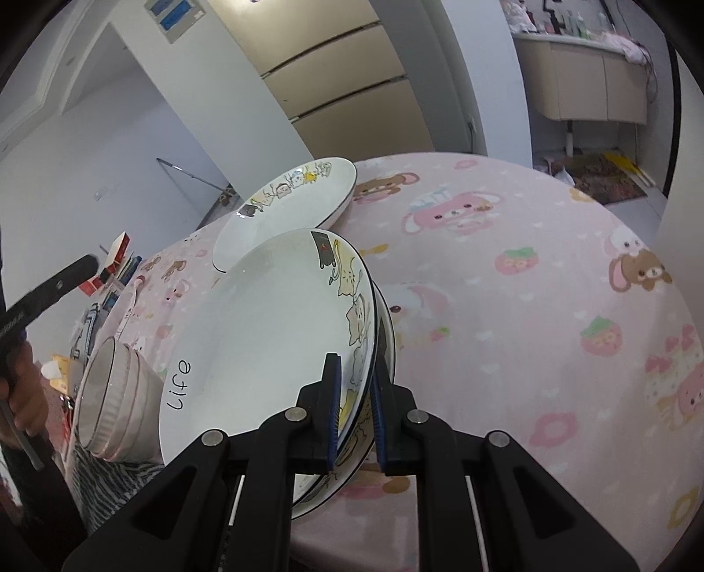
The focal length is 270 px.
ok so the top plate at pixel <273, 335> and the spot at <217, 290>, which one is further away from the camera in this shot
Answer in JSON.

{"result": "spot at <217, 290>"}

Estimate the camera's range to the spot at <491, 331>. Report lengths in centimeters. Answer in JSON.

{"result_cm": 14.7}

What's the camera depth reading for the spot at <421, 262> in centimeters? Answer in JSON.

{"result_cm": 20.3}

Is the spot at <527, 181> nearer the camera than the spot at <566, 216> is? Answer in JSON.

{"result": false}

Camera-to-spot at <355, 424> range in centimeters? Answer in JSON.

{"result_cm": 9.6}

